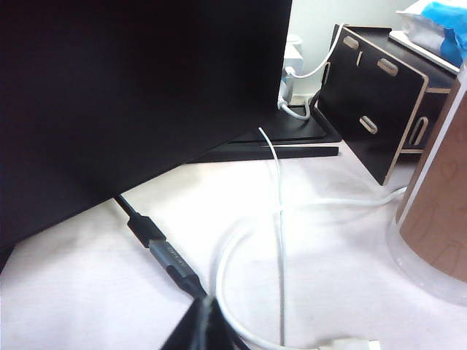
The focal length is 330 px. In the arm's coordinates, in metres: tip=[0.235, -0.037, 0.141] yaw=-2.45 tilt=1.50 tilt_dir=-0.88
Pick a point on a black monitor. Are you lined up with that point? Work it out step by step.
Black monitor: pixel (131, 87)
Going straight down, the gripper lands: below the image
Error right in the image ≈ -0.062 m
Error up in the image ≈ 0.150 m
Image right, in the arm's axes = (cos(yaw), sin(yaw)) = (cos(-2.45), sin(-2.45)) = (-0.770, -0.638)
Image up, in the arm's axes = (-sin(yaw), cos(yaw)) = (0.638, -0.770)
Move = error right × image right + error up × image up = -0.062 × (-0.770, -0.638) + 0.150 × (0.638, -0.770) = (0.143, -0.076) m
Target = tip + move = (0.235, -0.037) + (0.143, -0.076) = (0.378, -0.113) m
Distance to move = √(0.143² + (-0.076)²) = 0.162 m
Lined up (within 0.02 m)? 0.162 ≥ 0.02, so no
